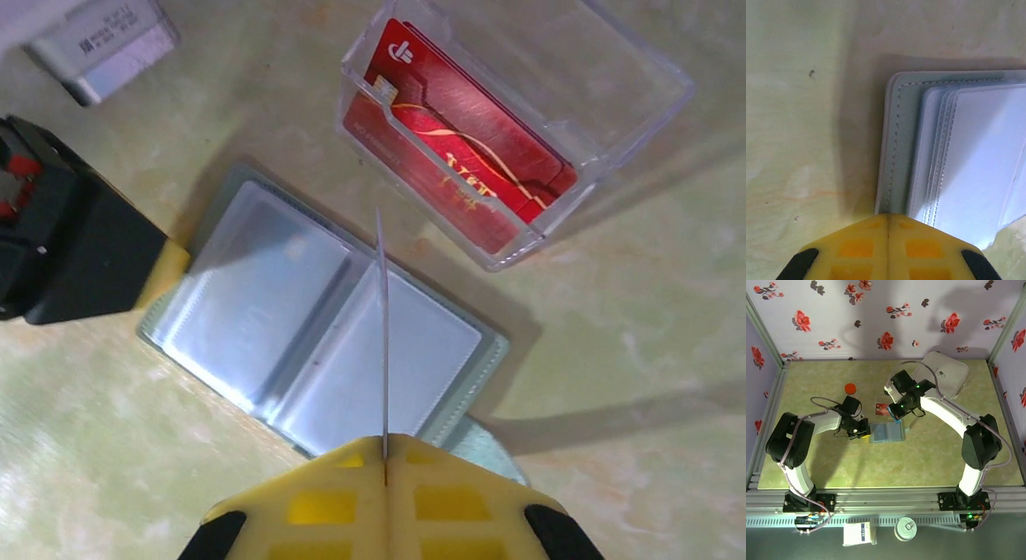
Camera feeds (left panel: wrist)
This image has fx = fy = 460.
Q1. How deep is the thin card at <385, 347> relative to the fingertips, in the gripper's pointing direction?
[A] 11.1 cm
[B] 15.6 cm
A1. A

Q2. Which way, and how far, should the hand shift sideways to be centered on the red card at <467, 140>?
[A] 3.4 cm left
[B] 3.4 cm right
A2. B

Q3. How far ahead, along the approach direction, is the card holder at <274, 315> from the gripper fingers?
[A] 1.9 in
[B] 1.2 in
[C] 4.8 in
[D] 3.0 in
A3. C

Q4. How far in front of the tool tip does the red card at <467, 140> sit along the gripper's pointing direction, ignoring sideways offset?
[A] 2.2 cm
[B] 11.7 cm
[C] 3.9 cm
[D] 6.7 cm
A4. B

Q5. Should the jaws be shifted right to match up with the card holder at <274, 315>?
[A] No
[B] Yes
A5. A

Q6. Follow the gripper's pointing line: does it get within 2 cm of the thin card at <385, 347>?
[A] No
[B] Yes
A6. A

